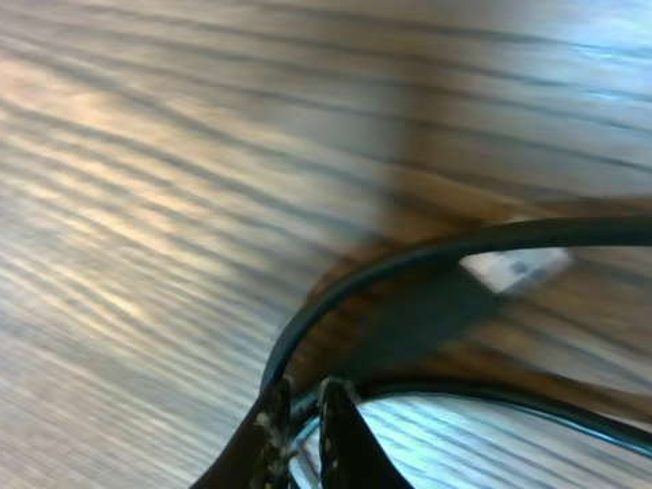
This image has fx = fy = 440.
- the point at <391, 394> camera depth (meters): 0.098
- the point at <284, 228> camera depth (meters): 0.095
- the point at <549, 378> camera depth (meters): 0.089
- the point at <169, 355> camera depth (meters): 0.112
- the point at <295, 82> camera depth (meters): 0.086
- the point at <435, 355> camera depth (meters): 0.093
